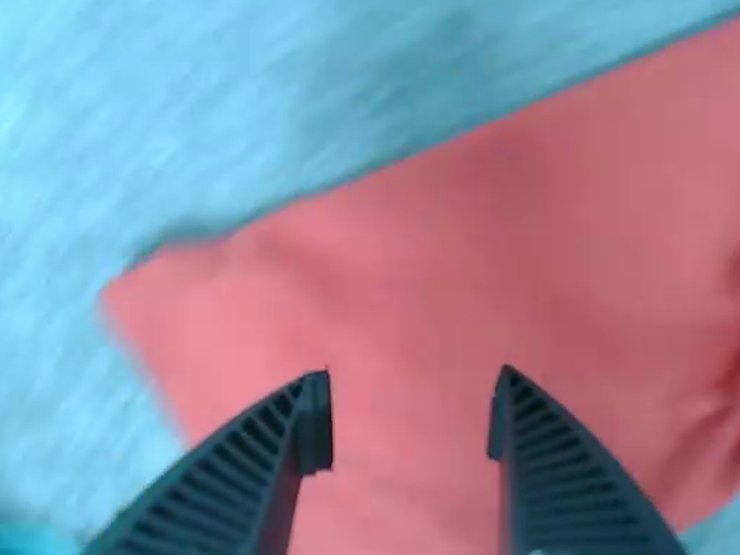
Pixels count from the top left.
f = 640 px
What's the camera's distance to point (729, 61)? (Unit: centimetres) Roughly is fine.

~21 centimeters

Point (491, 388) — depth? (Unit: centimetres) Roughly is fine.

~22 centimeters

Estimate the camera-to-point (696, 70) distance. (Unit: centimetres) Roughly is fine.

~21 centimeters

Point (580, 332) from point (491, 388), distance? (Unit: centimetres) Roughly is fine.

~4 centimeters

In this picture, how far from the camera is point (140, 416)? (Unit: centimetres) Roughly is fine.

~24 centimeters

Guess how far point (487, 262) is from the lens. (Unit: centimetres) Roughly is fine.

~22 centimeters

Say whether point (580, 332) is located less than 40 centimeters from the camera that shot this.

Yes

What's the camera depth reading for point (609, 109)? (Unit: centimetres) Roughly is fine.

~21 centimeters

